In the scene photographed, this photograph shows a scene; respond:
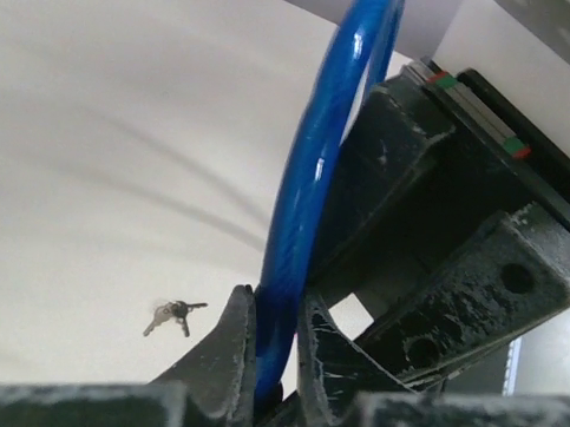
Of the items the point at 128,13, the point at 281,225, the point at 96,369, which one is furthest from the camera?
the point at 128,13

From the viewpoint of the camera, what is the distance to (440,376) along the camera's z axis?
0.13 m

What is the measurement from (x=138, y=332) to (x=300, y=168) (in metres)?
0.36

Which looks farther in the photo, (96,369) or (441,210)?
(96,369)

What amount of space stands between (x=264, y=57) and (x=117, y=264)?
1.076 ft

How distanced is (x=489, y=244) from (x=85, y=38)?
60.5cm

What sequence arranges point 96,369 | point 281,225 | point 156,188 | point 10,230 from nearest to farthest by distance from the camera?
point 281,225 → point 96,369 → point 10,230 → point 156,188

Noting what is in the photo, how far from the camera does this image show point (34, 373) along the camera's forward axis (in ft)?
1.35

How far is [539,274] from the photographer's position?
10.5cm

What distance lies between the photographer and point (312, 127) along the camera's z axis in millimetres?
127

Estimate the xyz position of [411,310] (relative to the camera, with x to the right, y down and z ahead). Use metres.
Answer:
(0.033, 0.025, 0.130)

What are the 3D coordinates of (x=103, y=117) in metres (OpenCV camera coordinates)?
(-0.196, -0.103, 0.553)

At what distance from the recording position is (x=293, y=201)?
0.13m

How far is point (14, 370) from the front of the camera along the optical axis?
410mm

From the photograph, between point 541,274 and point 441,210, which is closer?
point 541,274

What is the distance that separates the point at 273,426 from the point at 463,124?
9.8 centimetres

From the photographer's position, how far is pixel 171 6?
25.94 inches

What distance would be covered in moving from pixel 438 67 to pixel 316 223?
5.1 cm

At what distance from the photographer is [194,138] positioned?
56.3cm

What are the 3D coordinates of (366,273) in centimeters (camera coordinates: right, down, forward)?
(2.6, 1.9, 16.4)

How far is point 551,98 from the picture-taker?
111mm

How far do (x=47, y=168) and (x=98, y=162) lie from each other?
4.9cm

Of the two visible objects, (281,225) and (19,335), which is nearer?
(281,225)
